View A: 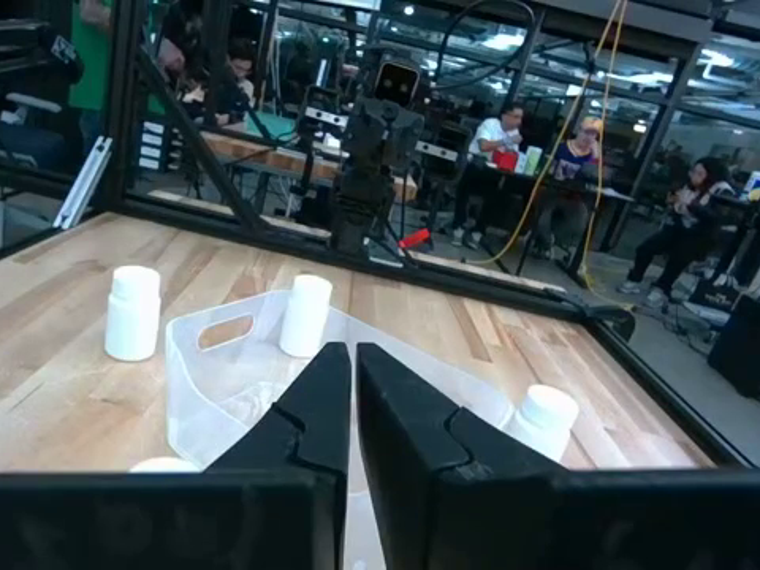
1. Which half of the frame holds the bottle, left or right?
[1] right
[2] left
[2] left
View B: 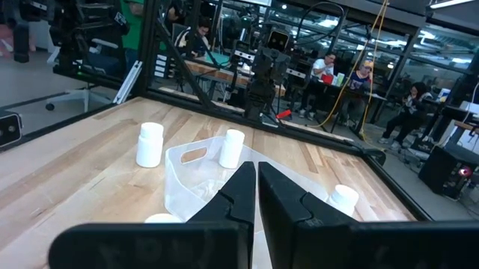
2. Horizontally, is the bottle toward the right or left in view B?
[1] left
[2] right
[1] left
